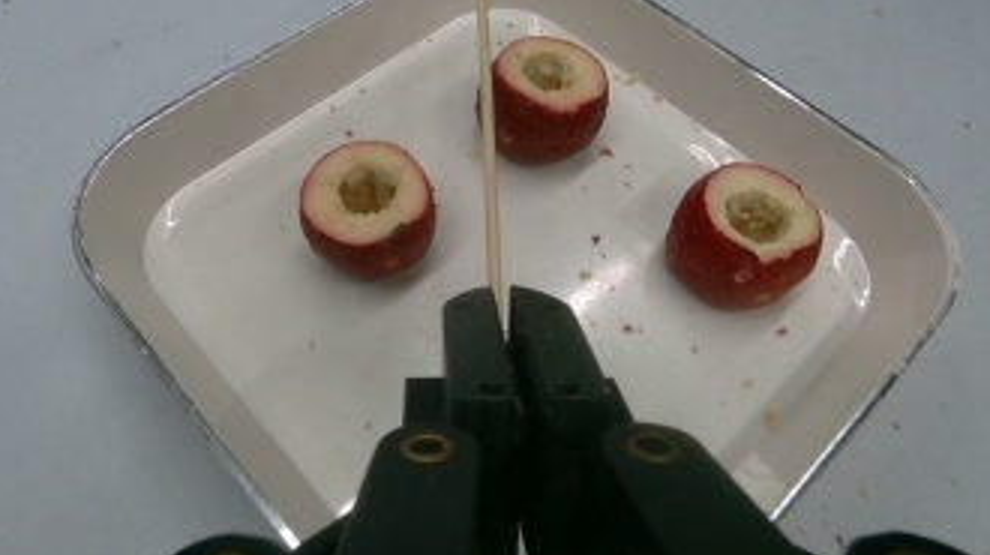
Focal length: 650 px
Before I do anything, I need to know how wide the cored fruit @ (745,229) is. Maybe 0.031 metres.
